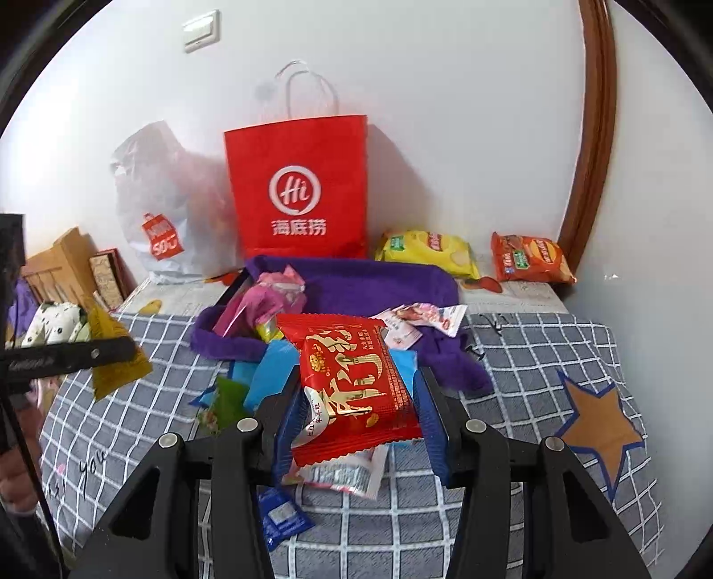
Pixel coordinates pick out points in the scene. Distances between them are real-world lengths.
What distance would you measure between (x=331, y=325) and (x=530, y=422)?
0.272 m

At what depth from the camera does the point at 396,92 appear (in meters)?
0.376

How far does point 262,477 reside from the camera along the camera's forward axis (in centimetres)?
6.2

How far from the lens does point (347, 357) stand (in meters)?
0.104

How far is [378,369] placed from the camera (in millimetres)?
105

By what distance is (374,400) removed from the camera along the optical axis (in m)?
0.095

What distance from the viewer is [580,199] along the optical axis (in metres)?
0.423

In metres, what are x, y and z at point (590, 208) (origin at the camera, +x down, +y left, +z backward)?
(-0.206, -0.494, -0.416)

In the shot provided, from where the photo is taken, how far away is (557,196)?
46.2 cm

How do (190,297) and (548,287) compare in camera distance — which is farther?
(548,287)

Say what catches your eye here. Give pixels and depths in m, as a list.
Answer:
- red snack pack (352, 388): 0.096 m
- purple cloth (379, 285): 0.450 m

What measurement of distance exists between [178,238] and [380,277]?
37.3 cm

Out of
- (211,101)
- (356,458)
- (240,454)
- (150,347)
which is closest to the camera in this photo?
(240,454)

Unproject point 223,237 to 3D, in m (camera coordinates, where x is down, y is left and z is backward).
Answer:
(-0.124, 0.260, -0.460)

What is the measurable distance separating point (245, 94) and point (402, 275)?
0.457 m

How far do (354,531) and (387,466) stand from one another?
0.237 ft

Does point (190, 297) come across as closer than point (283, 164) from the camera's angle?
No

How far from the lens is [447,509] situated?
187mm
